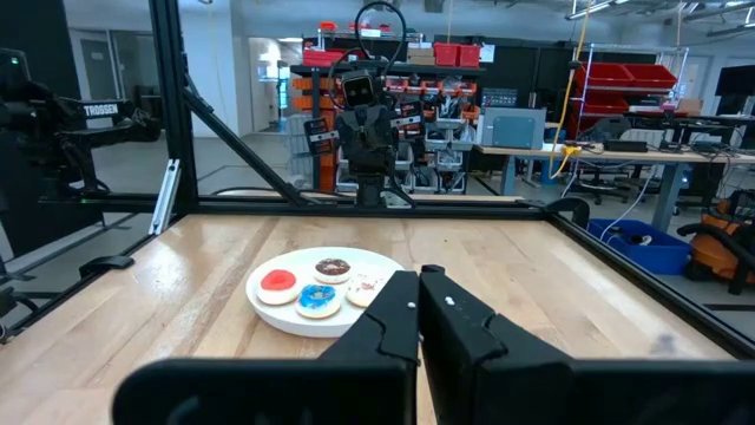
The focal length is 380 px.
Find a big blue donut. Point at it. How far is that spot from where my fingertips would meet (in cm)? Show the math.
Where the fingertips would meet: pixel (417, 279), depth: about 10.9 cm
Big blue donut: pixel (319, 294), depth: about 43.5 cm
Ahead = object depth - fingertip depth = 43.5 - 10.9 = 32.6 cm
Right of the fingertips: about -8.1 cm
Down from the fingertips: about 7.3 cm
Total distance = sqrt(ahead^2 + right^2 + down^2) = sqrt(32.6^2 + (-8.1)^2 + 7.3^2) = 34.4 cm
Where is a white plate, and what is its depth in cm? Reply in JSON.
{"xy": [297, 261], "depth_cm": 51.7}
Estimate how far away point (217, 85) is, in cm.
471.9
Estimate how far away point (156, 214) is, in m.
0.661
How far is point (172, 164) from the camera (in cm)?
70.0
